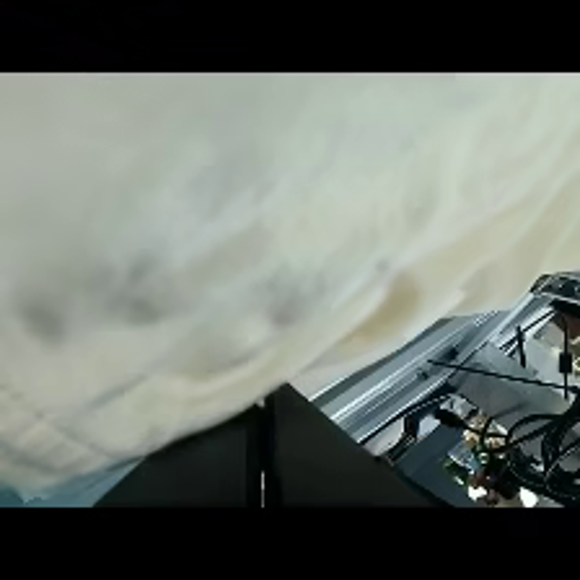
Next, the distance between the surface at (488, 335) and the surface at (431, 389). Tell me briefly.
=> A string stretched from the surface at (488, 335) to the surface at (431, 389) would measure 59 millimetres.
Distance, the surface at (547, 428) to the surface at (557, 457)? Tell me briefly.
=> distance from the surface at (547, 428) to the surface at (557, 457) is roughly 19 millimetres
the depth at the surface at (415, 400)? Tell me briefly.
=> In this image, the depth of the surface at (415, 400) is roughly 466 millimetres.
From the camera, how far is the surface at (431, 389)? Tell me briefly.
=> Along the camera's viewing axis, the surface at (431, 389) is 474 millimetres out.
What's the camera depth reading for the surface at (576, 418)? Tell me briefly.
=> Looking through the camera, the surface at (576, 418) is about 403 millimetres away.
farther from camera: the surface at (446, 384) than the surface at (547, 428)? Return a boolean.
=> True
